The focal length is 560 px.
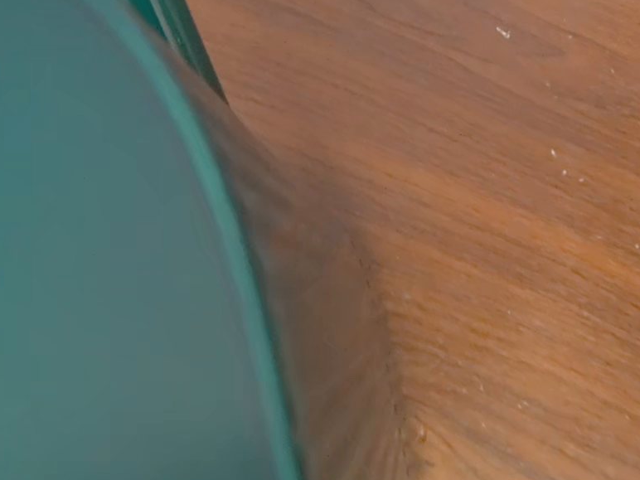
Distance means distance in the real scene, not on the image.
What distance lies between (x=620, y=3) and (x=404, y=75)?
0.10 meters

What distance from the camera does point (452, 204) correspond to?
0.757ft

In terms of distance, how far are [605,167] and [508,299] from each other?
6.9 centimetres

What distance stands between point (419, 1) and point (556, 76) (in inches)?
2.71

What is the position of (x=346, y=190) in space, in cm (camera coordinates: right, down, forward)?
(1.3, -1.9, 23.8)

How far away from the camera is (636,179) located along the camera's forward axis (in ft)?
0.73

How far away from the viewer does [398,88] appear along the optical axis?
0.793 feet

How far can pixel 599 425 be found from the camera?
20.9 centimetres

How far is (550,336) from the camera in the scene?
0.22 m

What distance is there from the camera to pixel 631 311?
21.4 centimetres

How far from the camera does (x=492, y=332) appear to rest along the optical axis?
0.723 feet

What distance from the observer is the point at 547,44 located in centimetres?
23.5

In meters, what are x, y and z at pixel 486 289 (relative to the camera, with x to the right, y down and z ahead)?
(0.070, 0.020, 0.223)

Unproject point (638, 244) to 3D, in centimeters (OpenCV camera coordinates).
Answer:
(13.7, 0.2, 21.7)

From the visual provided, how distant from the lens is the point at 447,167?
23.3 cm
